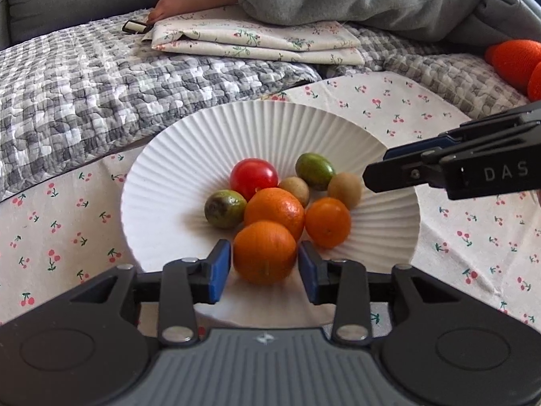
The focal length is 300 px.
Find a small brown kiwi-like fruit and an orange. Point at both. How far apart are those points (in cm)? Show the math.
Small brown kiwi-like fruit: pixel (344, 187), depth: about 21.0 cm
Orange: pixel (265, 248), depth: about 14.3 cm
Offset across the image: about 6.4 cm
Depth offset = 21.0 - 14.3 = 6.7 cm
Total distance = sqrt(offset across the image^2 + depth offset^2) = sqrt(6.4^2 + 6.7^2) = 9.3 cm
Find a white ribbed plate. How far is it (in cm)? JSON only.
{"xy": [189, 159], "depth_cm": 24.2}
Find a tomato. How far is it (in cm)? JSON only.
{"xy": [251, 176], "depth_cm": 22.2}
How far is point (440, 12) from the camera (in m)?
0.430
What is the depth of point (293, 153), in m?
0.267
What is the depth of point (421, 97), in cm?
36.6
